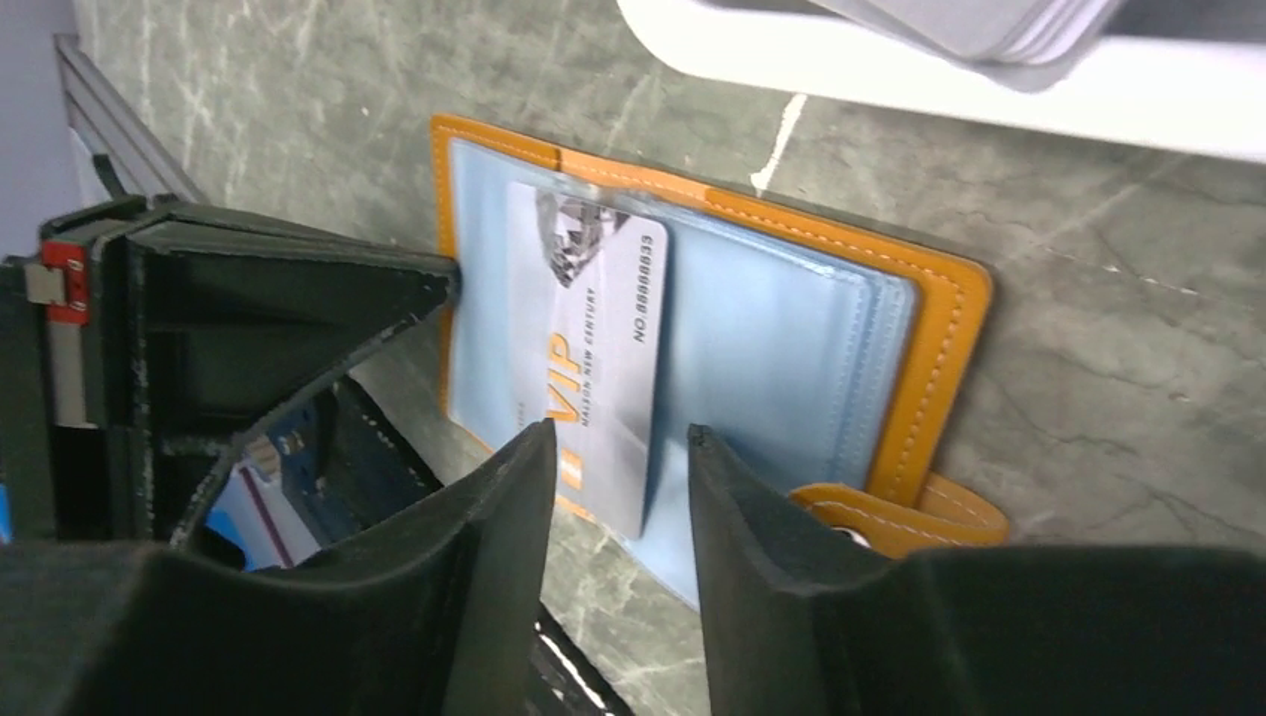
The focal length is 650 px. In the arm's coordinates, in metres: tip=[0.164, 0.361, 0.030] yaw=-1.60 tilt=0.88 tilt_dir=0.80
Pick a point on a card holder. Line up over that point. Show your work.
Card holder: pixel (824, 316)
Spot straight below the gripper: (655, 419)
Error right in the picture ≈ 0.040 m
Error up in the picture ≈ 0.032 m
Picture right, in the arm's axes = (cos(yaw), sin(yaw)) = (cos(-1.60), sin(-1.60)) = (-0.029, -1.000)
Picture up, in the arm's axes = (-sin(yaw), cos(yaw)) = (1.000, -0.029)
Move = error right × picture right + error up × picture up = 0.040 × (-0.029, -1.000) + 0.032 × (1.000, -0.029) = (0.031, -0.041) m
Goal = tip + move = (0.164, 0.361) + (0.031, -0.041) = (0.195, 0.320) m
Length of the move = √(0.031² + (-0.041)²) = 0.051 m
Lined up to begin with (within 0.02 m)? 0.051 ≥ 0.02, so no
